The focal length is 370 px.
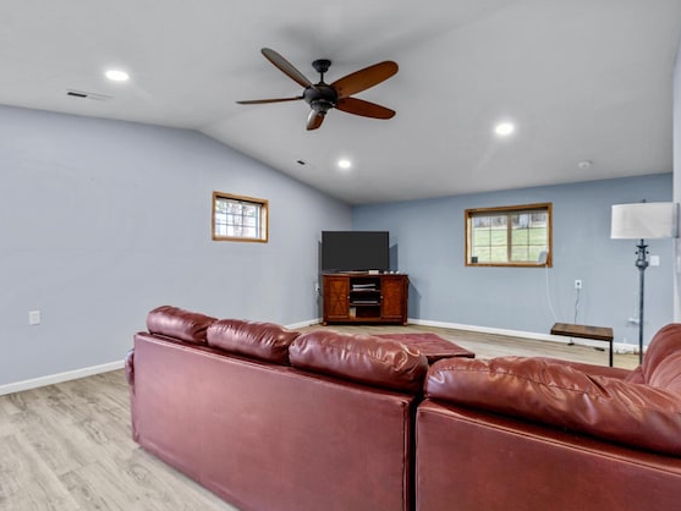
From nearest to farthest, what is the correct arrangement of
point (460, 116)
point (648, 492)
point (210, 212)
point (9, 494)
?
point (648, 492)
point (9, 494)
point (460, 116)
point (210, 212)

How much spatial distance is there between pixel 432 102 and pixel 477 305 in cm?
335

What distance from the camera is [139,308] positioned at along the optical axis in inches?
159

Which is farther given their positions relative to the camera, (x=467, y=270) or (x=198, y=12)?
(x=467, y=270)

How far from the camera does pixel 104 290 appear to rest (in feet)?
12.3

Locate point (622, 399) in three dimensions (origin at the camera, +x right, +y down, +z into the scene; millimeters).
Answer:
(683, 347, 892)

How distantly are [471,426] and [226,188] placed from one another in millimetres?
4548

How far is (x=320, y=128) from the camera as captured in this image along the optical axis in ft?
13.9

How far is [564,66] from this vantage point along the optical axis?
286 centimetres

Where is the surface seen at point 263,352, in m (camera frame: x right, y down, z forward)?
(-0.33, 0.42, 1.58)

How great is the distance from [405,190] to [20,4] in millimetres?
4813

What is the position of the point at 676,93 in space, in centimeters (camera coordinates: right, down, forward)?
(249, -120, 272)

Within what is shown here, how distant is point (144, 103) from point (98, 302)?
202 cm

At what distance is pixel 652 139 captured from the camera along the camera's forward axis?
373cm

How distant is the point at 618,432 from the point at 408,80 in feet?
9.97

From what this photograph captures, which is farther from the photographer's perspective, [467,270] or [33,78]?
[467,270]

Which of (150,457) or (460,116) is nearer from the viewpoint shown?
(150,457)

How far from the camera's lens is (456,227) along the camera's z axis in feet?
19.3

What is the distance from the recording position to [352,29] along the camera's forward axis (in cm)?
252

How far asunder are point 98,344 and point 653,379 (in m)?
4.31

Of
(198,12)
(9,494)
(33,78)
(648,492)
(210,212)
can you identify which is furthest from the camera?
(210,212)

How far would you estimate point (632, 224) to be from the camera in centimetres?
270

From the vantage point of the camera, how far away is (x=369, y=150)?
469 cm
